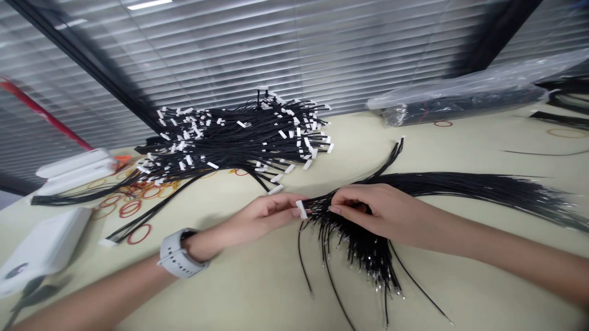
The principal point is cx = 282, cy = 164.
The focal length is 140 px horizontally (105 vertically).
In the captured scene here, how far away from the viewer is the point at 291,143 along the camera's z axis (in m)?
0.350

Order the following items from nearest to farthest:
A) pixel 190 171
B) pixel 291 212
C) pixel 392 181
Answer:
pixel 291 212 < pixel 392 181 < pixel 190 171

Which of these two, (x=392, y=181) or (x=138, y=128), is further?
(x=138, y=128)

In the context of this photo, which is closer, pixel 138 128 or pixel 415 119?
pixel 415 119

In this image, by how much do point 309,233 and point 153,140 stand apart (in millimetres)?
642

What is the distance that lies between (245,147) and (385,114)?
1.414 ft

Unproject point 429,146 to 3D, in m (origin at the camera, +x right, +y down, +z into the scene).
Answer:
(0.331, -0.055, 0.326)

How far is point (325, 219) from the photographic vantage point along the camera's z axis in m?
0.206

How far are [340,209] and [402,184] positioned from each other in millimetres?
128

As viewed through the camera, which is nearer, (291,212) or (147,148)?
(291,212)

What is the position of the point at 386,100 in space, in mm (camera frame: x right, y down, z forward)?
(273, -224, 382)

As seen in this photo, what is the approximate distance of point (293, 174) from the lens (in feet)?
0.977

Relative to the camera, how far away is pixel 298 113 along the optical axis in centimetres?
42.1

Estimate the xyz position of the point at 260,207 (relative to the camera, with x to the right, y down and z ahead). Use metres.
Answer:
(-0.029, 0.072, 0.183)

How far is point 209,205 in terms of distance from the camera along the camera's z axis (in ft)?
0.871

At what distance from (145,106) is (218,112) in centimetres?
26.1

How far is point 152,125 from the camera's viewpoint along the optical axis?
51.0cm

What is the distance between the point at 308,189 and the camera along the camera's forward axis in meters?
0.258

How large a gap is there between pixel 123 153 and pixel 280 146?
60.5cm

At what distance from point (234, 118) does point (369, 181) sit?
0.389 m

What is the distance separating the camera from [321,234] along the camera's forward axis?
19.1cm

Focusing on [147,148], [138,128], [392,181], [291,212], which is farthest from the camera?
[138,128]

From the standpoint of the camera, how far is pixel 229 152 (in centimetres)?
36.6
